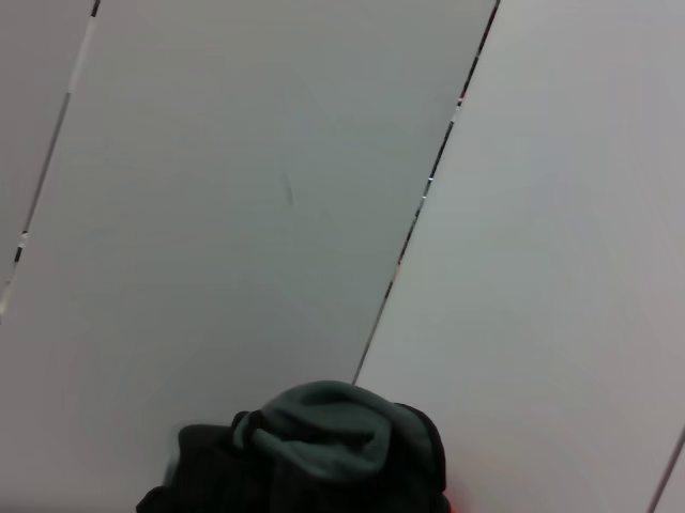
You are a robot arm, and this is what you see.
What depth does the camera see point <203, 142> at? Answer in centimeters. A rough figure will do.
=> 65 centimeters
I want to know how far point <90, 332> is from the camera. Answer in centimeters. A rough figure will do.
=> 65 centimeters
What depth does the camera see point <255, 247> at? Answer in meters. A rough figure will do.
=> 0.70 meters
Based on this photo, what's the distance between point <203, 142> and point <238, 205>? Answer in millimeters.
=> 74 millimeters
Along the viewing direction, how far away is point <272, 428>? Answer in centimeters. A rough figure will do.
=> 54 centimeters
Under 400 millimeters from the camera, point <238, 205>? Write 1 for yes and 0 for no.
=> 0
